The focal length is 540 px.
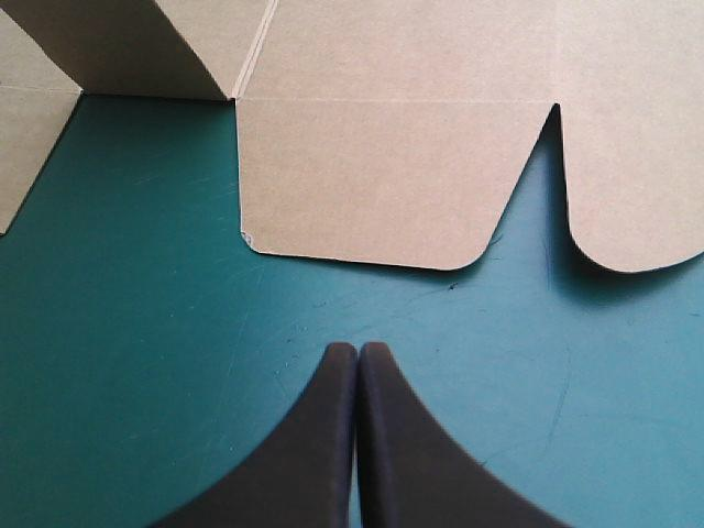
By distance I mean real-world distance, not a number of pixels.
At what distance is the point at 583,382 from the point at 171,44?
0.820 feet

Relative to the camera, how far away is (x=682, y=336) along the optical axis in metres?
0.230

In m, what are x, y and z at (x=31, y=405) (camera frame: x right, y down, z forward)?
(-0.144, 0.075, 0.247)

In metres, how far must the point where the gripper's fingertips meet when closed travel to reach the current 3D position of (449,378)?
0.120

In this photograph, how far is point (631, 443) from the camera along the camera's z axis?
0.212 m

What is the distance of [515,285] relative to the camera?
0.249 meters

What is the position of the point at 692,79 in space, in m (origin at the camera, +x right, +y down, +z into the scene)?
(0.181, -0.084, 0.291)

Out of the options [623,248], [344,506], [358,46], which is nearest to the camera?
[344,506]

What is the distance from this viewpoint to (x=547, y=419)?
0.220 meters

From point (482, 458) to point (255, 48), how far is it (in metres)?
0.266

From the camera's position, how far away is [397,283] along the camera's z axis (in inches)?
10.08

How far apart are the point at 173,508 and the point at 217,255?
0.374ft

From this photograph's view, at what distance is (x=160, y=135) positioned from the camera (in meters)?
0.319

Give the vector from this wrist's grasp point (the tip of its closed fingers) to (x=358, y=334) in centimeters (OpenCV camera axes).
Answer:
(0.2, 1.2, 12.4)

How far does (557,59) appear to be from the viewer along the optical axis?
31.4 cm

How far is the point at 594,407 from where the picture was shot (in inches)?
8.66

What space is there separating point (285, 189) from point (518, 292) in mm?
128

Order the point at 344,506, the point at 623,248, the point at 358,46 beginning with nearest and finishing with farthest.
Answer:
the point at 344,506, the point at 623,248, the point at 358,46

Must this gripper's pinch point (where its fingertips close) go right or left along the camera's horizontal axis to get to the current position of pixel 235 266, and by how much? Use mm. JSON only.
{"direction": "left", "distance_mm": 59}

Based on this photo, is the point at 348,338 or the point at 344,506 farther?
the point at 348,338

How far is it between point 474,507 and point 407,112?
0.262 m

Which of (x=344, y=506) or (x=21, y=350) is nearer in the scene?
(x=344, y=506)

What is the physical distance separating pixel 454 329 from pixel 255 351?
3.56 inches

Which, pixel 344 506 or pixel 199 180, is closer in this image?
pixel 344 506

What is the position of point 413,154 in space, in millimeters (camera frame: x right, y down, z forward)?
(33, -45, 290)

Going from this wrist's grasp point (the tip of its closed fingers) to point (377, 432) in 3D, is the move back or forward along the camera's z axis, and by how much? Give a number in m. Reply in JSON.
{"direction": "back", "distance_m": 0.040}

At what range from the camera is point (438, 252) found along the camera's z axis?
0.259m
